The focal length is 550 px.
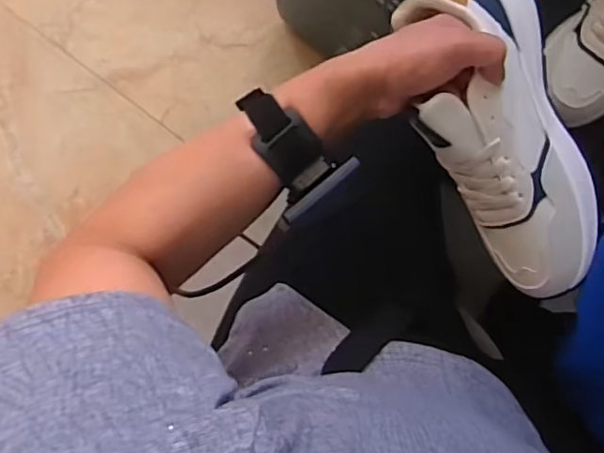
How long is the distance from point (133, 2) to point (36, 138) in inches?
12.48

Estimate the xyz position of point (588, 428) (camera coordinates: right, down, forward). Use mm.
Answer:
(240, 169, 436)

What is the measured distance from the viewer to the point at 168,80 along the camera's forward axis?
1108mm

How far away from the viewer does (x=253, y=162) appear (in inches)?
14.08

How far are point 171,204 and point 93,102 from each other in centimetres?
85.0

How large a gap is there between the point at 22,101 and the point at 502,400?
1.031 m

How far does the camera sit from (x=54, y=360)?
0.767 feet

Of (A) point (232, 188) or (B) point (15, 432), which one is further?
(A) point (232, 188)

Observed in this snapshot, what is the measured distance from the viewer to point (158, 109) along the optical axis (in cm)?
110.0

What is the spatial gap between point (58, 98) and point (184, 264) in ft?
2.861

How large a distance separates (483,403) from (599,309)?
4.61 inches

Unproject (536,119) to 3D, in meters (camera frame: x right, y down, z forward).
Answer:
(0.186, -0.085, 0.414)

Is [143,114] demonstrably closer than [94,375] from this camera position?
No

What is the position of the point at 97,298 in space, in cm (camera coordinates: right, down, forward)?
(-9.3, 3.3, 27.6)

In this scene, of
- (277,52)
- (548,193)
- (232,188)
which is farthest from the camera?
(277,52)

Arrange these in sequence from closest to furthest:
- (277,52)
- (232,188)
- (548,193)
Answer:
(232,188) → (548,193) → (277,52)

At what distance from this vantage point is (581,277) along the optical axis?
41.5cm

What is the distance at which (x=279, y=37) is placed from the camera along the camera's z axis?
1.089 metres

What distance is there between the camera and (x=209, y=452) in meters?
0.180

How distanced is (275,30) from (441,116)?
793mm

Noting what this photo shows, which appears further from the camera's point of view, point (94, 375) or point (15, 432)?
point (94, 375)

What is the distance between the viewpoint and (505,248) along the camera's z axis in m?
0.432

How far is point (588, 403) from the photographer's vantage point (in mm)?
431
